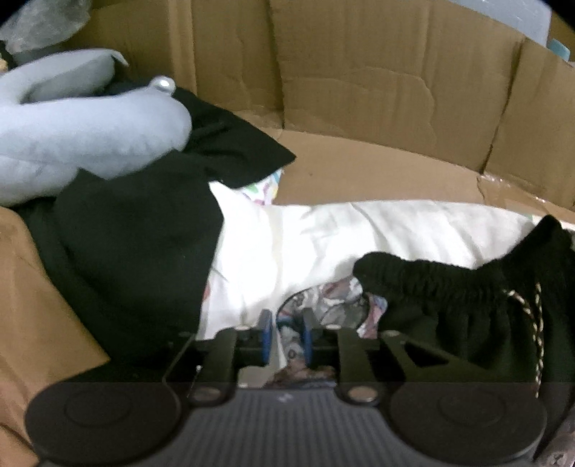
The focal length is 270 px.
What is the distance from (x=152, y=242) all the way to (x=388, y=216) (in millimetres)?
215

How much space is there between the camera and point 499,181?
28.4 cm

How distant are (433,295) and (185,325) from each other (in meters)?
0.178

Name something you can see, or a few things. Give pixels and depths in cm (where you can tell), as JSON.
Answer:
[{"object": "speckled drawstring", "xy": [536, 323]}, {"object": "black shorts", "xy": [449, 305], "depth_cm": 16.9}, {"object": "grey-blue neck pillow", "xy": [90, 133], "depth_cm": 14.9}]

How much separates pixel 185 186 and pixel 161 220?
0.098 feet

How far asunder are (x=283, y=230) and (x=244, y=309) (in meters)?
0.082

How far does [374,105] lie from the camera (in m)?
0.265

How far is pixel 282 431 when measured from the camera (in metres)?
0.046

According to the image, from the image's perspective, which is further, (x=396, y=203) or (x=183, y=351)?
(x=396, y=203)

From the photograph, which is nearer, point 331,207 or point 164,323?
point 164,323

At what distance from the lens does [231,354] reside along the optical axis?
0.078 metres

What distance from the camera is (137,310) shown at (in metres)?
0.151

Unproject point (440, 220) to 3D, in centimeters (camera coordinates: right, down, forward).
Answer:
(16.6, -3.1, 24.9)

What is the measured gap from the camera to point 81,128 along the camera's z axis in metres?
0.143

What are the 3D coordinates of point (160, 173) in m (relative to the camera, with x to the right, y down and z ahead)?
(-0.086, -0.053, 0.165)

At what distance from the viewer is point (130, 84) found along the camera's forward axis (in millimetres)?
247

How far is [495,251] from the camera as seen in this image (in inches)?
8.79

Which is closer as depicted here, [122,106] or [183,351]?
[183,351]
